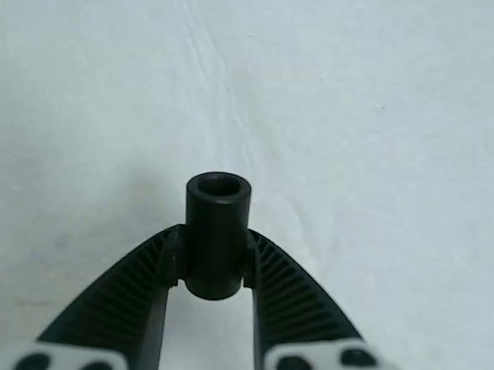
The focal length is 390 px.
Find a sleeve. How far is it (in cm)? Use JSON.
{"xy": [216, 223], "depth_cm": 11.3}
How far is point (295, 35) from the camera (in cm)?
17.9
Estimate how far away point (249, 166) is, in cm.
17.5
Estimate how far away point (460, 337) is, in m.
0.161
